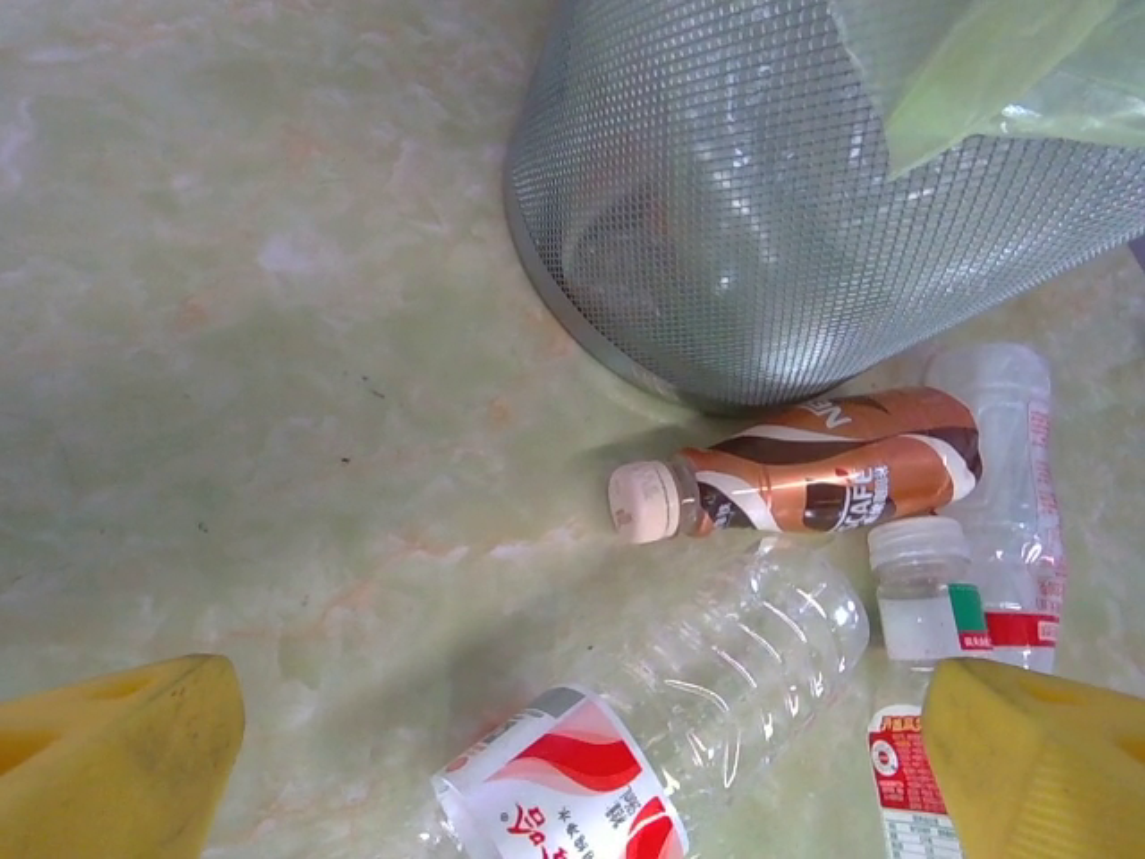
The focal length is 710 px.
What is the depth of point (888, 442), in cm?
29.1
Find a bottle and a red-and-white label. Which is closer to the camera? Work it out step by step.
Bottle: pixel (845, 464), depth ≈ 28.6 cm
Red-and-white label: pixel (559, 786), depth ≈ 19.5 cm
Comparison: 19.5 < 28.6
Closer to the camera: red-and-white label
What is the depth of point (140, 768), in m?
0.074
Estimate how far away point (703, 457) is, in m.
0.287
